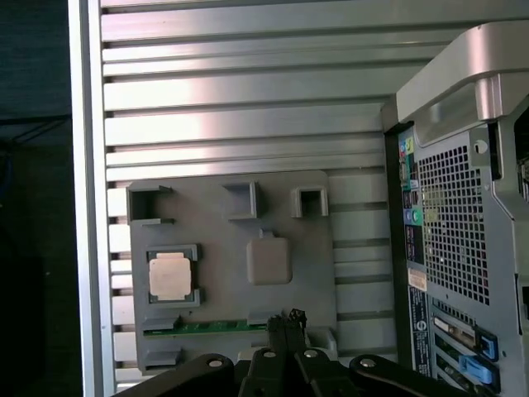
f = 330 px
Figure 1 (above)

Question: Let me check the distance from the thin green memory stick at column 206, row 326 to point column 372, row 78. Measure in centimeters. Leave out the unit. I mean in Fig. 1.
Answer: 32.4

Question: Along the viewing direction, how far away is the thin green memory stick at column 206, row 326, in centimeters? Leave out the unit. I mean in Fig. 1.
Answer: 33.9

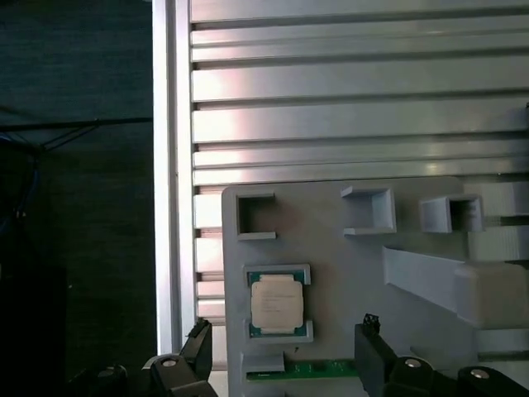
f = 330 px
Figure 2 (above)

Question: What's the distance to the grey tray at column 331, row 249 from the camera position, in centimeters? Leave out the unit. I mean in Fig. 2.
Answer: 29.1

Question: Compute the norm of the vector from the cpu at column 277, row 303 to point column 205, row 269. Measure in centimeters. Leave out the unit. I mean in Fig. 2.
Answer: 7.4

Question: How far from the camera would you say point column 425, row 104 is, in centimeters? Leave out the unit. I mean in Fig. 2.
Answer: 30.3

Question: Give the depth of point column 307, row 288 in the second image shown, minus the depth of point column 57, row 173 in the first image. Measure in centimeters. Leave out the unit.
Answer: -92.5

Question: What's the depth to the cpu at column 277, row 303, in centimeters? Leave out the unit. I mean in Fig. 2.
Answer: 27.3

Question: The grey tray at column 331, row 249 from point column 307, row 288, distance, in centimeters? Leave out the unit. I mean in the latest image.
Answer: 4.0

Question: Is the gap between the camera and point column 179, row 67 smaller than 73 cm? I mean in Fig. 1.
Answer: Yes

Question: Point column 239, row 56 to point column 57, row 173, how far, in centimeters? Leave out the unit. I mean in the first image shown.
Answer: 112.7

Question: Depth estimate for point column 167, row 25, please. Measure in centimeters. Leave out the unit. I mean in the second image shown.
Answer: 31.4

